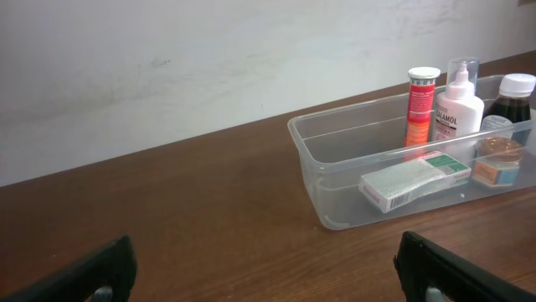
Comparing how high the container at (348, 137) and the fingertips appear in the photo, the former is higher.
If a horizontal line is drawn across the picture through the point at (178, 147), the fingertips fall below it.
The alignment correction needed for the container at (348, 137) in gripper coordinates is 12 centimeters to the right and 9 centimeters down.
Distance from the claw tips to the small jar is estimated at 32 centimeters.
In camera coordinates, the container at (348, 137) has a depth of 40 centimeters.
